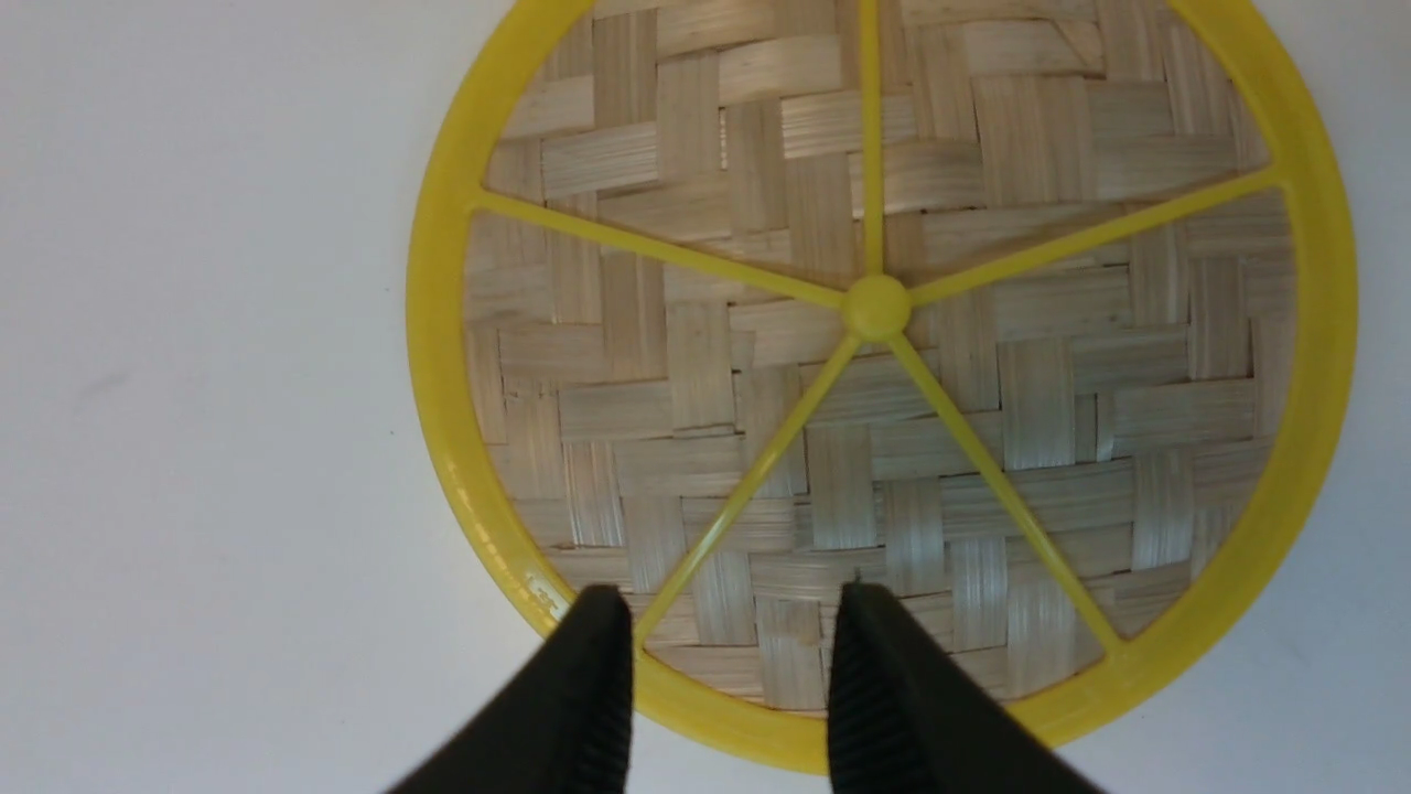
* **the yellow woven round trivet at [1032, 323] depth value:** 21.5 cm
